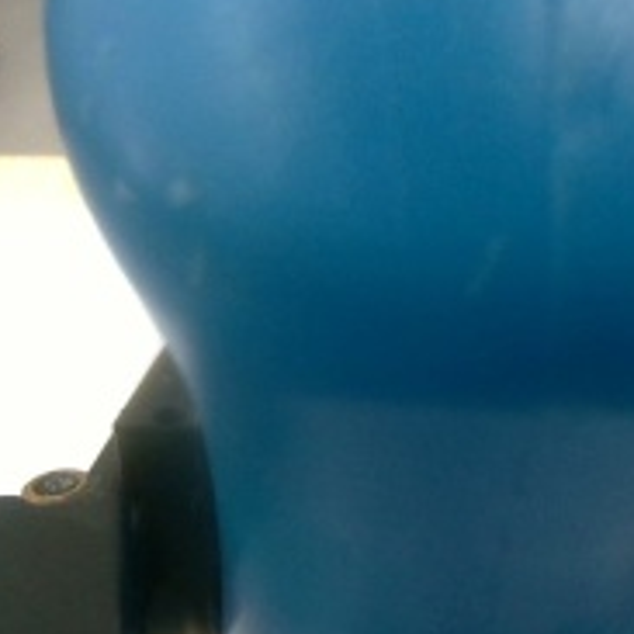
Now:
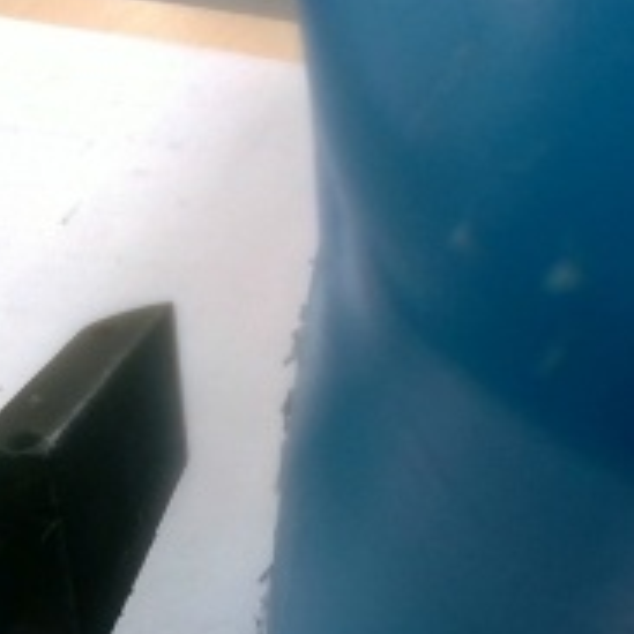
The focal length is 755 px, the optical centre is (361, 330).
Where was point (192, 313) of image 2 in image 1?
hidden
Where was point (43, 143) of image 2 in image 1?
[11, 344]
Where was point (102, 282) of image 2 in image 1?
hidden
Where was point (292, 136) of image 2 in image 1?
hidden
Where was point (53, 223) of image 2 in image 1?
[35, 432]
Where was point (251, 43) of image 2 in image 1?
hidden
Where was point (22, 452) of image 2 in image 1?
on the gripper
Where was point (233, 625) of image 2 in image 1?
out of view
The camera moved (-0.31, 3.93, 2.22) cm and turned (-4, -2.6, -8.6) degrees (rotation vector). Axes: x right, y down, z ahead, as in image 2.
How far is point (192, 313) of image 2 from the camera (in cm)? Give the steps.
Same point in image 1: hidden, so can't triangulate
Estimated depth: about 24.2 cm
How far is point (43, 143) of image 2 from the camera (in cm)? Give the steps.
Same point in image 1: (11, 344)
Lens distortion: small
With the camera's turn undone = (11, 344) rotated by (4, 2.6, 8.6) degrees = (56, 243)
Parallax in y = 243 - 143 = 100 px
Pixels from centre = 243 - 330 = -87 px
Depth = (focal length * move down - pixels from centre * move ahead) / parallax = (755 * 3.93 - (-87) * 2.22) / 100 = (2967.15 - (-193.14)) / 100 = 3160.29 / 100 = 31.6 cm
